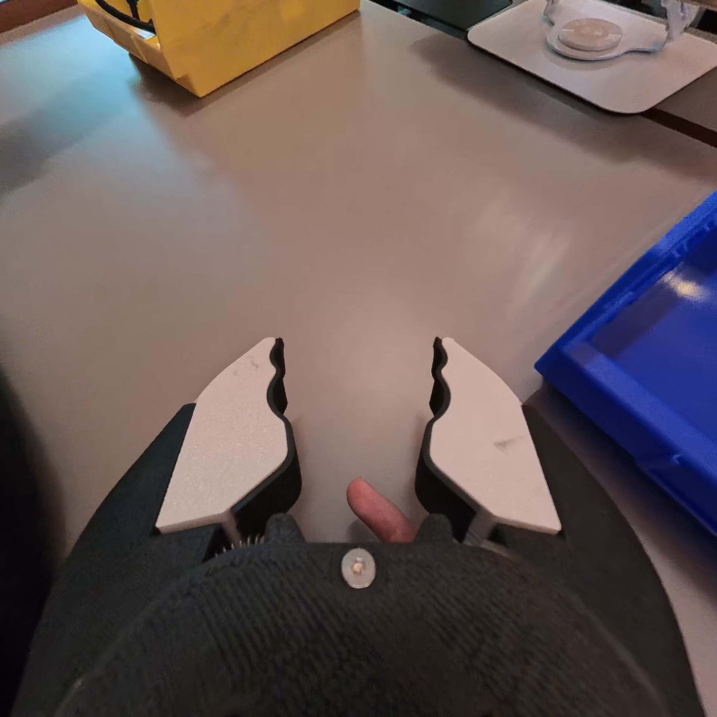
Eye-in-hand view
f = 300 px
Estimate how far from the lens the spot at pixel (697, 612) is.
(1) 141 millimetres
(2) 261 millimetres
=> 1
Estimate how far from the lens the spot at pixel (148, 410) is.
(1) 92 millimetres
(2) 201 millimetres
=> 2
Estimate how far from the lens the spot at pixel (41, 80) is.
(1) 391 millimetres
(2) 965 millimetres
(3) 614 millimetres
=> 1
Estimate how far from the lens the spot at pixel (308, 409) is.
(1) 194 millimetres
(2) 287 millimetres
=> 1
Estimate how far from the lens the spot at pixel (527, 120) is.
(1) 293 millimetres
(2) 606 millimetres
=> 1
